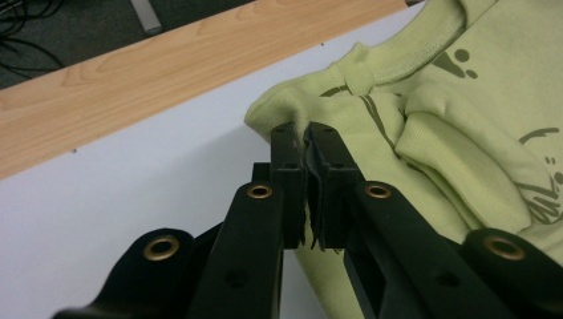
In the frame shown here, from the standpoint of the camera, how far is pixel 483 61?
146mm

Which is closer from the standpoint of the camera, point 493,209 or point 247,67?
point 493,209

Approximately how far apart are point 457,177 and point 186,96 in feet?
0.65

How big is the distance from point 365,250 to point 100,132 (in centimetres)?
21.9

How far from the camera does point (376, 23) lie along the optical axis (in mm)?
252

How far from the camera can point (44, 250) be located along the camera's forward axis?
0.526 feet

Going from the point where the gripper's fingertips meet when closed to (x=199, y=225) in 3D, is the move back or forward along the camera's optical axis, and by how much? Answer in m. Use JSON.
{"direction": "forward", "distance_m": 0.057}

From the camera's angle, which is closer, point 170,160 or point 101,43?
point 170,160

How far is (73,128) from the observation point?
0.22 meters

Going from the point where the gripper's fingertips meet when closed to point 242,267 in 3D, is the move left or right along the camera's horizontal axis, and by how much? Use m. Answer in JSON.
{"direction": "left", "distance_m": 0.017}

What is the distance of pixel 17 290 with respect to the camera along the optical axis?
15.1 cm

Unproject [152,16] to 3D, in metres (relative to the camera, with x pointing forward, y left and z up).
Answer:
(1.177, 0.532, 0.588)

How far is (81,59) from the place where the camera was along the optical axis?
109.3 centimetres

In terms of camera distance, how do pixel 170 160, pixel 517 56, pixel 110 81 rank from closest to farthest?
pixel 517 56 < pixel 170 160 < pixel 110 81

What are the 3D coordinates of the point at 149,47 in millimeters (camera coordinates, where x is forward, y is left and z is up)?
(259, 119, 102)

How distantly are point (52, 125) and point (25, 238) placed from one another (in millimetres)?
95

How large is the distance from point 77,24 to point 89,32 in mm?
75

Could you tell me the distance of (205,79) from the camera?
0.24 metres

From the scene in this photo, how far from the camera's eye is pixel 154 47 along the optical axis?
258 mm

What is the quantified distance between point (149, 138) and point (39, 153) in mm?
88

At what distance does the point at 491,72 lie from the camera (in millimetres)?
142

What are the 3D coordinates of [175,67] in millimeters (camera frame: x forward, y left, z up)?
(248, 91, 80)

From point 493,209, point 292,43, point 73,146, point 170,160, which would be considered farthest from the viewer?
point 292,43

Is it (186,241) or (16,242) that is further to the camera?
(16,242)

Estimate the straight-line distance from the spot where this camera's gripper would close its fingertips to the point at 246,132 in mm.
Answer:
95

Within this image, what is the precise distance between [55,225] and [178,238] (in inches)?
6.04

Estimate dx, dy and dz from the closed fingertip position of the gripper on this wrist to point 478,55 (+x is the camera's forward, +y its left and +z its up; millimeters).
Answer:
(37, -92, 56)
